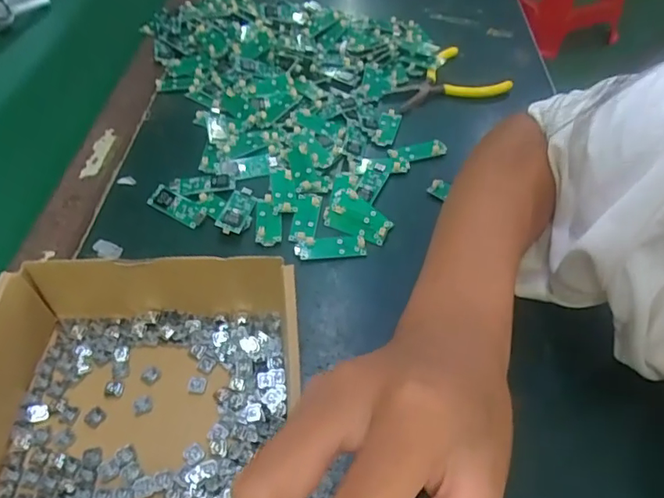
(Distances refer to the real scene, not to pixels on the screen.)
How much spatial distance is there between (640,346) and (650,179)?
94mm

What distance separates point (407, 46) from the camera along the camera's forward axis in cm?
57.4

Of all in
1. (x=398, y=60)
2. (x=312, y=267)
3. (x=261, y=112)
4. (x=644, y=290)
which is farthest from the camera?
(x=398, y=60)

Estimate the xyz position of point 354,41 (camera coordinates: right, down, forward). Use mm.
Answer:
(24, -220, 568)

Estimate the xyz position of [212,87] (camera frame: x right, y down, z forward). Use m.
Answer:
(-0.115, -0.156, 0.517)

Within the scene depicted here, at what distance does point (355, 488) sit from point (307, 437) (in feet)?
0.071

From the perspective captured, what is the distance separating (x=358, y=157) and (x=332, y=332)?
17.3 cm

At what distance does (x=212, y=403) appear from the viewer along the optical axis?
12.13 inches

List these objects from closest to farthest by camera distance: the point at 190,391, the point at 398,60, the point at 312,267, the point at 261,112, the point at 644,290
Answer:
the point at 644,290 → the point at 190,391 → the point at 312,267 → the point at 261,112 → the point at 398,60

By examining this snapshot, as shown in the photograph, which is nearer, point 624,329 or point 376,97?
point 624,329

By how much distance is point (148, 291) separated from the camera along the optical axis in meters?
0.334

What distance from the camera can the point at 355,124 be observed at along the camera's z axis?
484 millimetres

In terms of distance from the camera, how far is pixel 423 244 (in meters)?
0.405

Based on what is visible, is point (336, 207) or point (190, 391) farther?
point (336, 207)

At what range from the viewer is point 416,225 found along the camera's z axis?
414 mm

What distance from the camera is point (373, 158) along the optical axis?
1.506ft

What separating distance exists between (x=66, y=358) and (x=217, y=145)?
21.5 cm

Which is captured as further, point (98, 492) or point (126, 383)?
point (126, 383)

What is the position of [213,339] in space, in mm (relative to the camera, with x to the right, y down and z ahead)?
(-74, 56, 333)

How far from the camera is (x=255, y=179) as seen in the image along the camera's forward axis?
0.438 m

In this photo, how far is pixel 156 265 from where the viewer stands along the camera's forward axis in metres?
0.317

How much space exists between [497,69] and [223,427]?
472mm

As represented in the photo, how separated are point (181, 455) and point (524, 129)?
29.2cm
